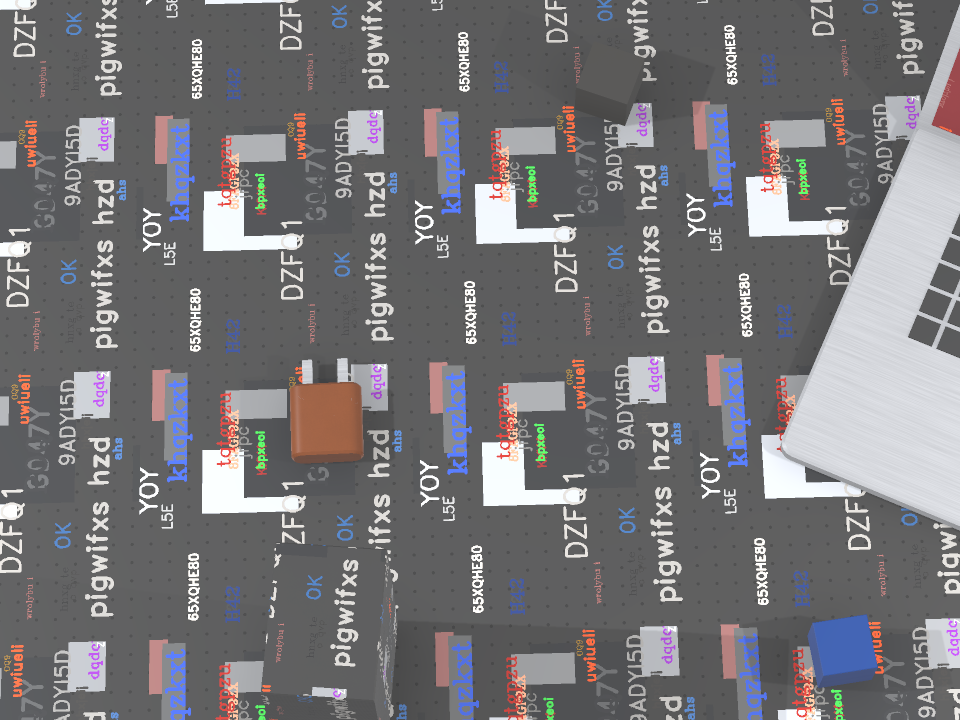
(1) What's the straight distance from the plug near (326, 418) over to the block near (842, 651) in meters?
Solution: 0.35 meters
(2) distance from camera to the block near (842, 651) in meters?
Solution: 1.75 meters
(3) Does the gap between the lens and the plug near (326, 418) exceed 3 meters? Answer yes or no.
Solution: no
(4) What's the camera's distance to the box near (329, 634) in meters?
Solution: 1.62 meters
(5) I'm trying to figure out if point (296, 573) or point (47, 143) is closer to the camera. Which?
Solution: point (296, 573)
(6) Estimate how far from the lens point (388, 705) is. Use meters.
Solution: 1.75 meters
